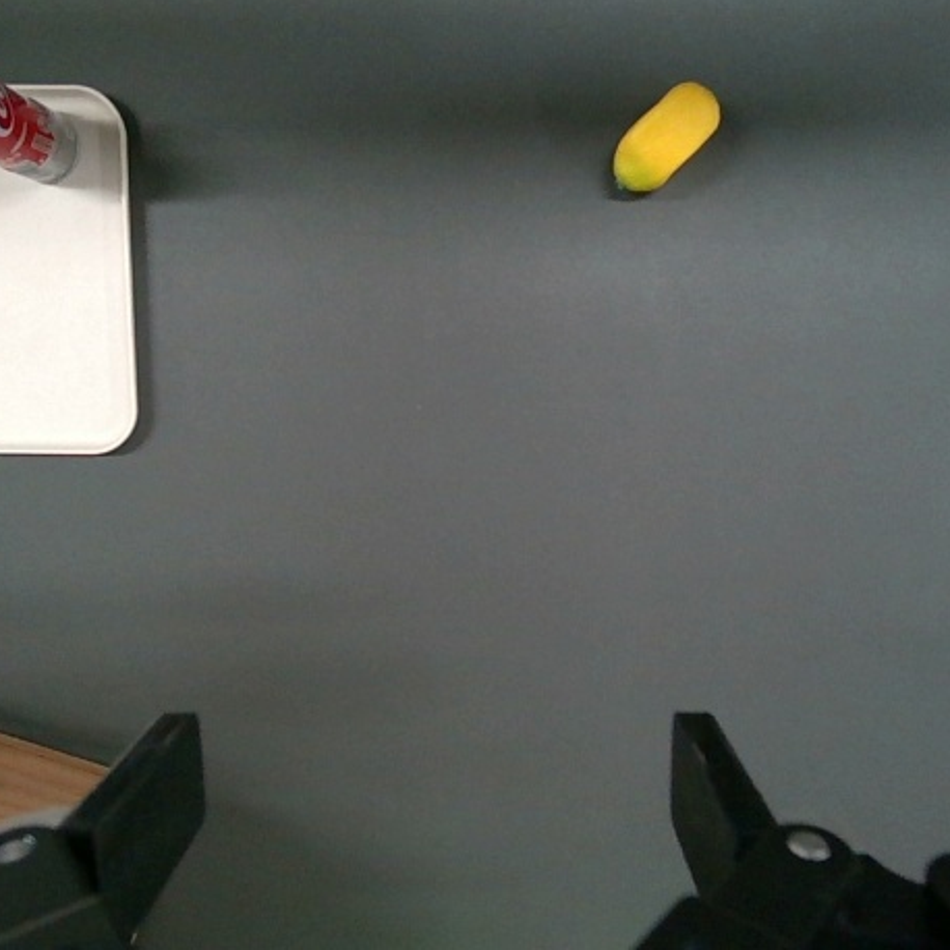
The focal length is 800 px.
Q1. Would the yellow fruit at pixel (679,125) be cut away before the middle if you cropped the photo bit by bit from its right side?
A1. yes

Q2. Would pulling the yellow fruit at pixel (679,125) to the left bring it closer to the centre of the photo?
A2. yes

